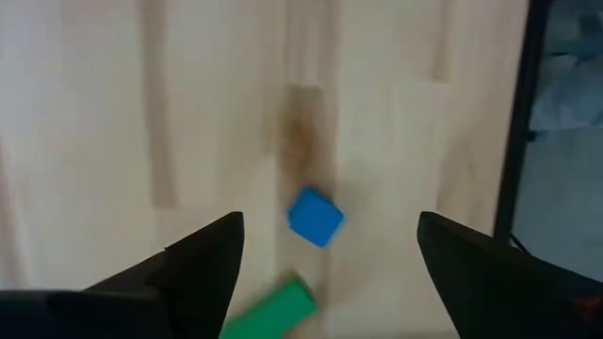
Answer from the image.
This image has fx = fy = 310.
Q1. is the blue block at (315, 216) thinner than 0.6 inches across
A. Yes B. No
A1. B

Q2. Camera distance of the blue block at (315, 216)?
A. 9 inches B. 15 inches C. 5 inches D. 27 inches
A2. A

